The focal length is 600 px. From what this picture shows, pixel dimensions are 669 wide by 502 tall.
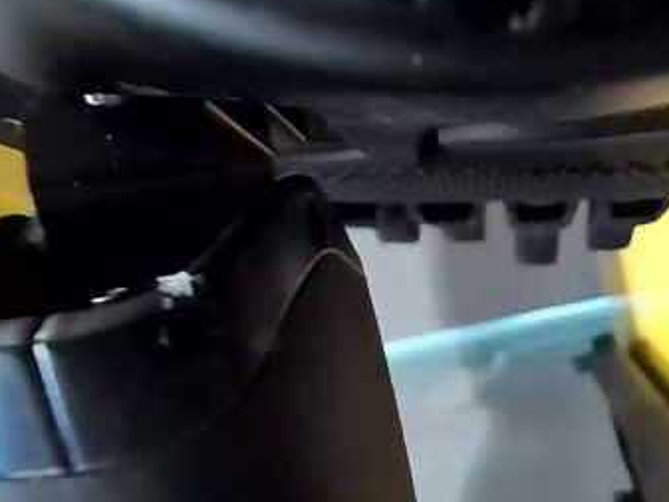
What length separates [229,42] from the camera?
0.180 feet

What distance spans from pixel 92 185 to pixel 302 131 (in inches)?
0.93

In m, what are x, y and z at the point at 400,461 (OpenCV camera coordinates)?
(0.010, 0.032, 0.088)

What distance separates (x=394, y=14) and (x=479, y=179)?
0.103 feet

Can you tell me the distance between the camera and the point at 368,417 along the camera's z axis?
0.080 meters

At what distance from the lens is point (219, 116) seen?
71 millimetres

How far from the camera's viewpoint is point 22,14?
0.195ft

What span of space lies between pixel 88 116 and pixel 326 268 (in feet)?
0.098

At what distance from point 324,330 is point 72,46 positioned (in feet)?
0.122

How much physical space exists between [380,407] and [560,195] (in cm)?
3.9

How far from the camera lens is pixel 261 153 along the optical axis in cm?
7.5

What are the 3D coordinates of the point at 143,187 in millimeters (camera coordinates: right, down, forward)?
(-20, -7, 70)

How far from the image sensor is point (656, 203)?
0.267ft

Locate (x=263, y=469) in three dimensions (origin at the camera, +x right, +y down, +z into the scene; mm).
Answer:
(-7, 22, 62)

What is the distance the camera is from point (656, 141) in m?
0.062

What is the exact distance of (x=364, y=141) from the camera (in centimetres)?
7.0

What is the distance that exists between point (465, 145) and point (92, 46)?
0.123 feet

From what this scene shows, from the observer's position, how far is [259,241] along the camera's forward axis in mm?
64
